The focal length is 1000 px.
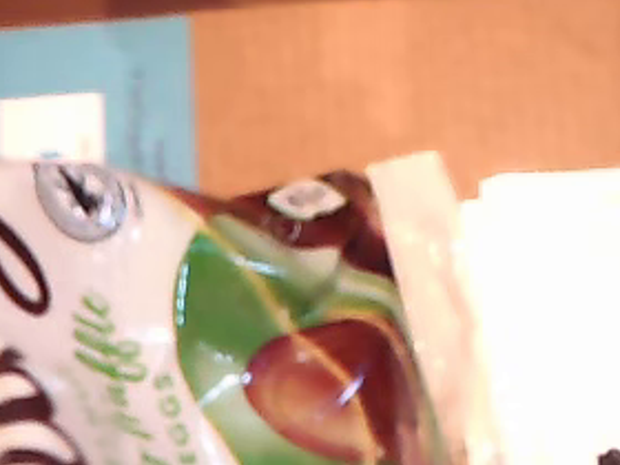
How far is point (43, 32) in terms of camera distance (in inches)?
8.28

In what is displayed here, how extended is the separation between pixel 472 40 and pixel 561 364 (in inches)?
2.68

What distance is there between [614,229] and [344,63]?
0.208 ft

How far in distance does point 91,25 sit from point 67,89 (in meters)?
0.01

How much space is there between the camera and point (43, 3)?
0.21 meters

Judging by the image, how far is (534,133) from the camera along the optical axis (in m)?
0.20

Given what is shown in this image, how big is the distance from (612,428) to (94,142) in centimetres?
11.5

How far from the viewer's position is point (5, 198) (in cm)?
11.9

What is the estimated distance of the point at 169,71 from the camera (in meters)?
0.21

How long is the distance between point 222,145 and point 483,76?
55mm

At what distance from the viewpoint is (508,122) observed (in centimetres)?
20.1

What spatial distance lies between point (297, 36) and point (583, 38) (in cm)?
5.8

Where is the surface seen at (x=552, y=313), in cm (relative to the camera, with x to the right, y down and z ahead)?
(4.6, 1.5, 18.9)

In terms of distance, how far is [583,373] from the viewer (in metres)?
0.18

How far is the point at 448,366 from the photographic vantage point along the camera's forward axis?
0.19 metres

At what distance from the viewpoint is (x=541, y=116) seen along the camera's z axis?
0.659 ft

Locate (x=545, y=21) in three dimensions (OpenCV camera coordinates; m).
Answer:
(0.048, -0.043, 0.206)

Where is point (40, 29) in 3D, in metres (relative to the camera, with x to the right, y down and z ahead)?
(-0.056, -0.042, 0.211)
